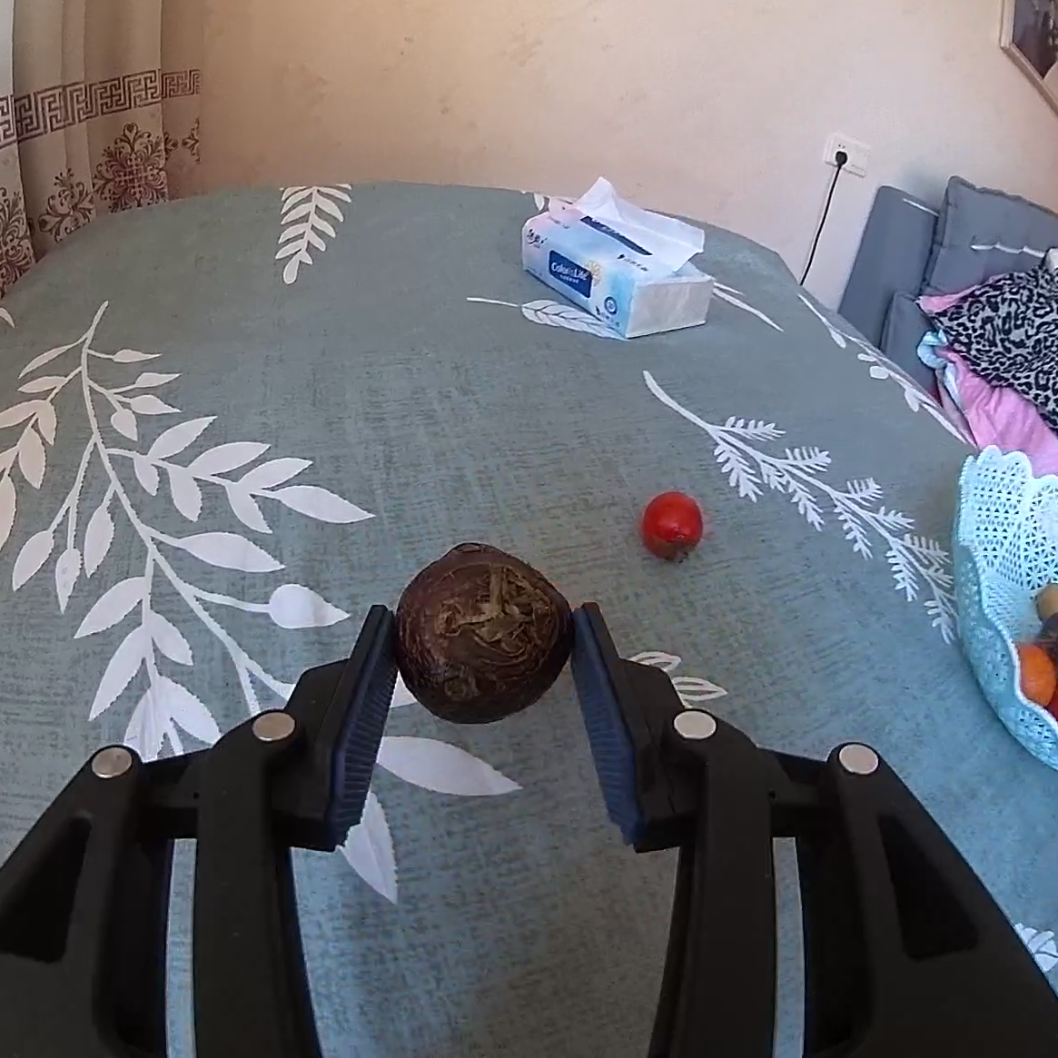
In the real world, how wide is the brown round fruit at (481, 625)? ~3.7 cm
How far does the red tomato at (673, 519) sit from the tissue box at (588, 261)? ~21.6 cm
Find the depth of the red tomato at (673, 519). ~21.9 cm
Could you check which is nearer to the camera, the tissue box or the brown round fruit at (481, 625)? The brown round fruit
